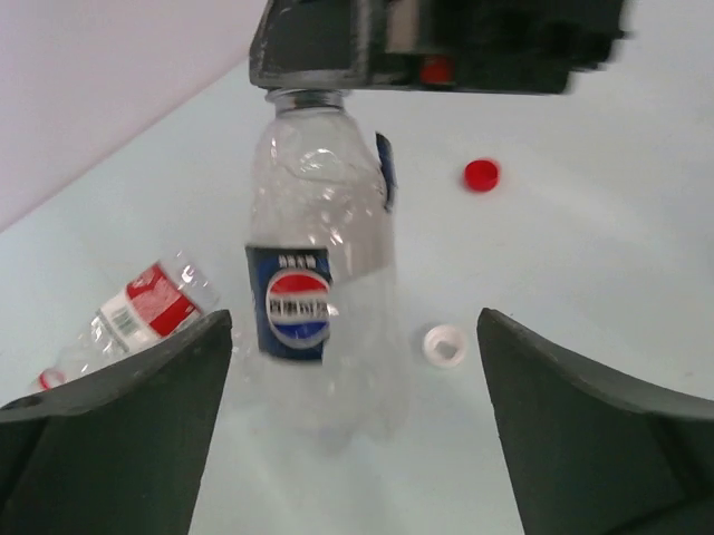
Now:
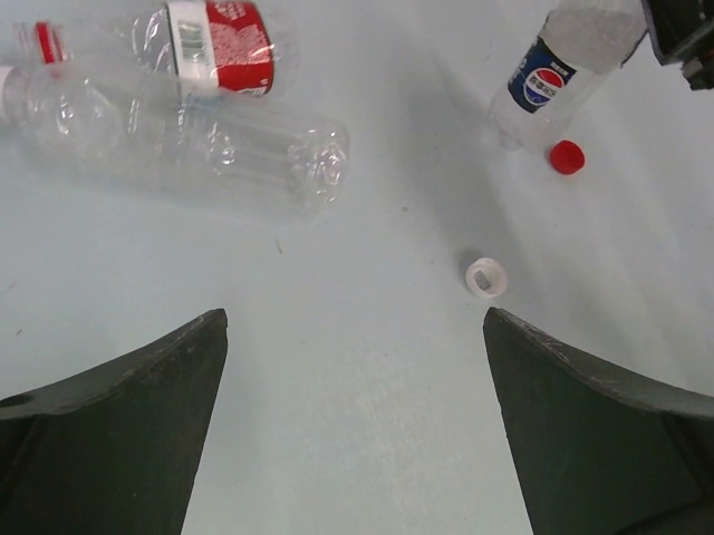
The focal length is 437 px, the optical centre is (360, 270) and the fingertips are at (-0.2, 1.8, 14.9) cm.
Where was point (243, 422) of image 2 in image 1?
out of view
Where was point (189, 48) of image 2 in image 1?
[125, 327]
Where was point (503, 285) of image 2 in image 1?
[464, 343]
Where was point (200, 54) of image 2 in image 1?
[133, 325]
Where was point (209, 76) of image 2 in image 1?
[148, 335]
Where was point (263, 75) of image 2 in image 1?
[184, 306]
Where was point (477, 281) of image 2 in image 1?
[441, 352]
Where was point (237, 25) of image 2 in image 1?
[151, 286]
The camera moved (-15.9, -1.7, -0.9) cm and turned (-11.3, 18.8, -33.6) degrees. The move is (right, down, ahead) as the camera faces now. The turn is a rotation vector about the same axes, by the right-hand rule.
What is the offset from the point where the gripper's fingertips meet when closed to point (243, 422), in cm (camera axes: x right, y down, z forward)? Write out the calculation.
In image 1: out of view, so can't triangulate
Depth ≈ 25.3 cm
Right of the camera = (x − centre x) × depth ÷ focal length = (243 − 360) × 25.3 ÷ 437 = -6.8 cm
Down from the camera = (y − centre y) × depth ÷ focal length = (422 − 270) × 25.3 ÷ 437 = 8.8 cm
From the fingertips = (right, down, depth) − fingertips = (-6.8, 8.8, 25.3) − (-0.2, 1.8, 14.9) = (-6.6, 7.0, 10.4) cm
Would the fingertips close on that exact spot? no
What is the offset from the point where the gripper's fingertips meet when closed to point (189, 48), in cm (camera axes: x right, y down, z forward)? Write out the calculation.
In image 1: (125, 327)
Lens distortion: small
With the camera's turn undone = (125, 327) rotated by (11.3, -18.8, 33.6) degrees = (-73, 13)
Shift in x = -73 − 189 = -262 px
Pixels from centre = -73 − 360 = -433 px
Depth = (focal length × move right − pixels from centre × move ahead) ÷ shift = (437 × (-15.9) − (-433) × (-0.9)) ÷ (-262) = (-6948.3 − 389.7) ÷ (-262) = -7338 ÷ (-262) = 28.0 cm
Right of the camera ≈ -11.1 cm
Down from the camera ≈ -14.4 cm
From the fingertips = (right, down, depth) − fingertips = (-11.1, -14.4, 28.0) − (-0.2, 1.8, 14.9) = (-10.9, -16.2, 13.1) cm
Would the fingertips close on that exact spot? no
